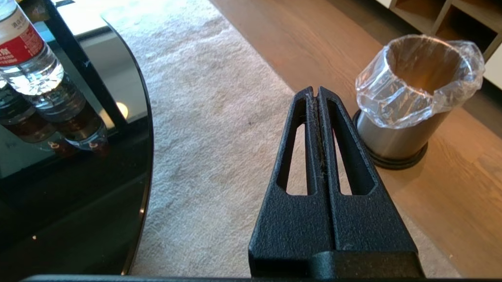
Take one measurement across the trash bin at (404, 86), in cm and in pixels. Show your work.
Actual span ~ 21.6 cm
Opposite edges: (372, 60), (443, 119)
Span in the image = sqrt((443 - 372)**2 + (119 - 60)**2) = 92 px
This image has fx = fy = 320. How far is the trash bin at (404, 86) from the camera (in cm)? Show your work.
Distance from the camera = focal length * actual span / span in the image = 320 * 21.6 / 92 = 75.1 cm
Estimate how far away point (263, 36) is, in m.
1.209
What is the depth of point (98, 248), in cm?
32.3
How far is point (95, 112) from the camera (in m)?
0.427
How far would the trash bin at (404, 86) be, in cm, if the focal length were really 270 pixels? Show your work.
Distance from the camera = focal length * actual span / span in the image = 270 * 21.6 / 92 = 63.4 cm
